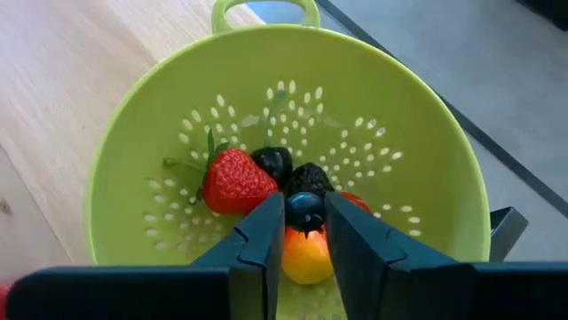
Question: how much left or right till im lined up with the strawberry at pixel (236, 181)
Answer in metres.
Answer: left 0.031

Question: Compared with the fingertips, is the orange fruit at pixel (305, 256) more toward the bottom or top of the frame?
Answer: Bottom.

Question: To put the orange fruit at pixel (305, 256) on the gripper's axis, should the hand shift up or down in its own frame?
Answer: down

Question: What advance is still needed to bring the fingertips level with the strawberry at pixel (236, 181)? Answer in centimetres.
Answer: 2.6

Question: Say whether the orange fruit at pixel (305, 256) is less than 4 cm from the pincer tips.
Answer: Yes.

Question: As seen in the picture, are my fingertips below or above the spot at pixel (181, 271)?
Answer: Above.

